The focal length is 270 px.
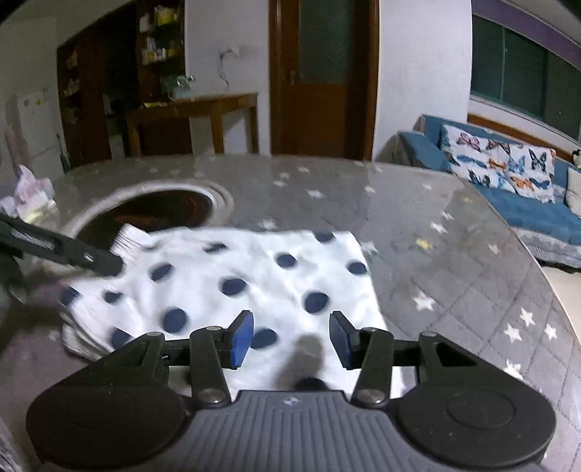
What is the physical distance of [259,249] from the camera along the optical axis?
23.8 cm

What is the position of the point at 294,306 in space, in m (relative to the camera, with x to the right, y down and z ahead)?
(0.003, 0.053, 0.199)

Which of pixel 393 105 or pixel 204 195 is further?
pixel 393 105

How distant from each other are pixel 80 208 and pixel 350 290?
1.797 feet

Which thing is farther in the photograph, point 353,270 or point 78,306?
point 353,270

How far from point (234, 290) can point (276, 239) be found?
0.229 ft

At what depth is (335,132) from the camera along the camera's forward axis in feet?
7.961

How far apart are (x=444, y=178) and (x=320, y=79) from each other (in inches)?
83.25

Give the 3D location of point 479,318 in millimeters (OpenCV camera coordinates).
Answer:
(191, 80, 216)

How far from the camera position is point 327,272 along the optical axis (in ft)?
0.747

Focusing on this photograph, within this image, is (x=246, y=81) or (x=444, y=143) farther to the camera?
(x=246, y=81)

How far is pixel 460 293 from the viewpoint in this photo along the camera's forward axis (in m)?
0.249

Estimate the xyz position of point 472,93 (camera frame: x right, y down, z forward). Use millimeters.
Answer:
(1955, -1575, 2152)

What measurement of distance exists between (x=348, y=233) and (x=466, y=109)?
2.343 m

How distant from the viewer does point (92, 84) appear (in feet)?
8.454

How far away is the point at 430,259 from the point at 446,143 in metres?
1.933

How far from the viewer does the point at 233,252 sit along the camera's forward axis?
23.2cm

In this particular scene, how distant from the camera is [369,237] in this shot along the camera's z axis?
339mm

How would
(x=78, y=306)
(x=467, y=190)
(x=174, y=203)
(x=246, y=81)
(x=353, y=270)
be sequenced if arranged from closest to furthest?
(x=78, y=306) → (x=353, y=270) → (x=174, y=203) → (x=467, y=190) → (x=246, y=81)

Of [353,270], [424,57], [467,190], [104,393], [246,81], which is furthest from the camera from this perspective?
[246,81]

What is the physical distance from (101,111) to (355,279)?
4188mm

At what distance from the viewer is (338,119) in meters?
2.356

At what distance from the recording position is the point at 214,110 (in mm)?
1524
